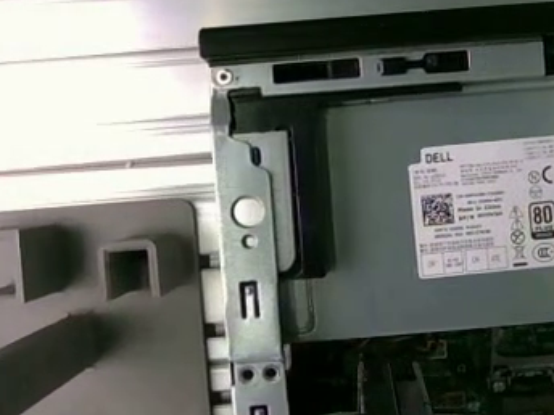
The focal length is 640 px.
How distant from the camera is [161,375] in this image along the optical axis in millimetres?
378

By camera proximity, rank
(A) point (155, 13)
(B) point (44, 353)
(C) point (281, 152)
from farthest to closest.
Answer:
(A) point (155, 13) → (B) point (44, 353) → (C) point (281, 152)

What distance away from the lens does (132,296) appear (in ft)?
1.242

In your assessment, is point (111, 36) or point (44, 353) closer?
point (44, 353)

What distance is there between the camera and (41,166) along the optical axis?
387 millimetres

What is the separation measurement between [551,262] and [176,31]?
0.838ft

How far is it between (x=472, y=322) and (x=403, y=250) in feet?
0.108

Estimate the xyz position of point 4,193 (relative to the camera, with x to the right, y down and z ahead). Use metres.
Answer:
(-0.156, -0.008, 0.391)

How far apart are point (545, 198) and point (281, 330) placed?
94 millimetres

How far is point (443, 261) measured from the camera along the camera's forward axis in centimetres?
20.3

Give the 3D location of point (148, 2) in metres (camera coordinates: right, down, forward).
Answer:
(-0.072, -0.118, 0.373)

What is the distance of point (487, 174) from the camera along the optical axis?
200mm

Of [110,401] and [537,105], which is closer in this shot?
[537,105]

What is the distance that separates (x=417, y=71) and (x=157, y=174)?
0.217 metres

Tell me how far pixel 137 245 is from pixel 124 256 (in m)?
0.021

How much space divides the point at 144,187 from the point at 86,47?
87mm

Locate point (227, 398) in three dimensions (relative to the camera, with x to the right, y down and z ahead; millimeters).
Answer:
(-27, 109, 378)

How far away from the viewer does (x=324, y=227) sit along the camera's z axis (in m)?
0.202

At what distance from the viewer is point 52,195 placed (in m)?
0.387

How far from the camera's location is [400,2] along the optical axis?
35.1 centimetres

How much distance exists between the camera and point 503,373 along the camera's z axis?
1.104 ft

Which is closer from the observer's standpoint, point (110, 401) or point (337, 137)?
point (337, 137)

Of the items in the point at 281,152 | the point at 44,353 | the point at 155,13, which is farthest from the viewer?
the point at 155,13
